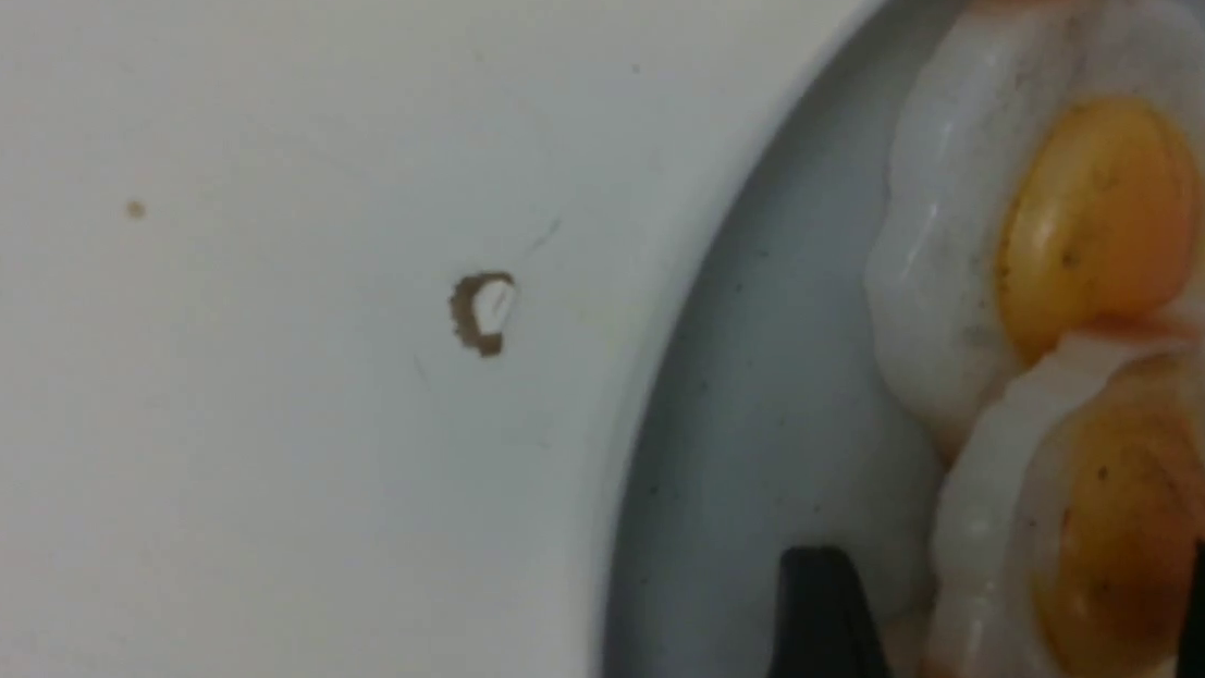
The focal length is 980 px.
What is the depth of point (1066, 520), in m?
0.12
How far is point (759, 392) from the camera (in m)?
0.12
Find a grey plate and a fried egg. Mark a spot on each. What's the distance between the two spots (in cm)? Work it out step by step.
Grey plate: at (786, 460), depth ≈ 12.4 cm
Fried egg: at (1081, 210), depth ≈ 12.2 cm
Gap in the image plane ≈ 4.8 cm
Depth gap = 12.4 - 12.2 = 0.2 cm
Total distance = √(gap in the image plane² + depth gap²) = √(4.8² + 0.2²) = 4.8 cm
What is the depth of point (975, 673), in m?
0.11
